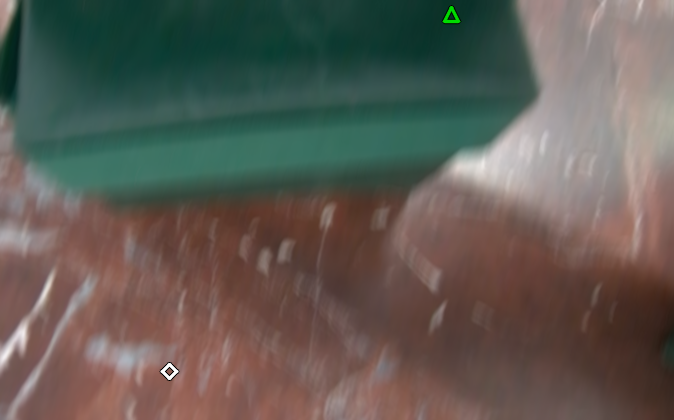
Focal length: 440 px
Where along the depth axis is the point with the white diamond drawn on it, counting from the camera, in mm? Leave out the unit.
103
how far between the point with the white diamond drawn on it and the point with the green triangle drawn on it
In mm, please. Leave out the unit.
93
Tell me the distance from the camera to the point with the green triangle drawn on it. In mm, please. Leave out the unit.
77
